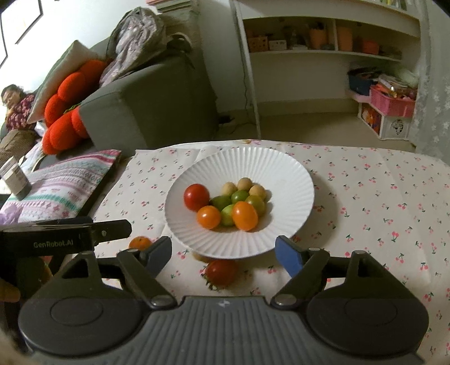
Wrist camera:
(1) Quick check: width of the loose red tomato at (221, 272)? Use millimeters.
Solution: ~38 mm
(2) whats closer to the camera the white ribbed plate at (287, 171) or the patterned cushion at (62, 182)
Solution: the white ribbed plate
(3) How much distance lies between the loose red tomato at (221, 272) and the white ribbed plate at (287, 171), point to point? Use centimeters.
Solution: ~17.9 cm
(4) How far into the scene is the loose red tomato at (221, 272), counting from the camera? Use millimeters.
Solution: ~217 mm
